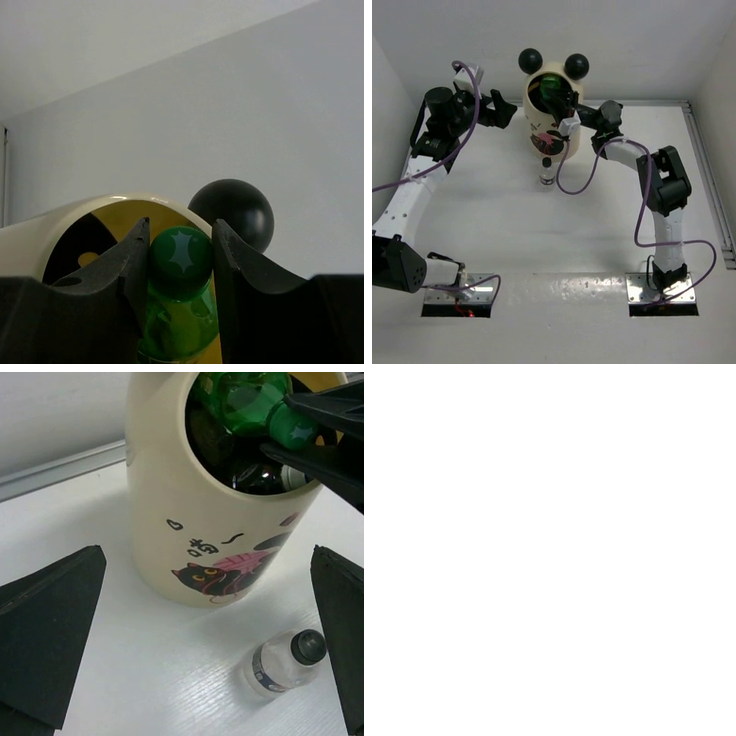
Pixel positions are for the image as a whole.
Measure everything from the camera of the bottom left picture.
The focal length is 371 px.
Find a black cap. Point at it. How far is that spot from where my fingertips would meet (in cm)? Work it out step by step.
Where the fingertips would meet: at (203, 555), depth ~ 14.9 cm
Black cap: at (308, 647), depth ~ 33.5 cm
Forward = object depth - fingertip depth = 33.5 - 14.9 = 18.6 cm
Right of the fingertips ~ 8.7 cm
Down from the fingertips ~ 10.6 cm
Straight-line distance = sqrt(forward**2 + right**2 + down**2) = sqrt(18.6**2 + 8.7**2 + 10.6**2) = 23.1 cm
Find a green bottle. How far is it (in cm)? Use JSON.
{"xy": [245, 391], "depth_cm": 27.2}
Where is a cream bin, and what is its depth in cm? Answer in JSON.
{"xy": [171, 472], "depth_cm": 28.5}
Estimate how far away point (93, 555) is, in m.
0.140
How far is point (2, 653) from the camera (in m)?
0.081
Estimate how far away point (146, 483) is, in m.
0.322
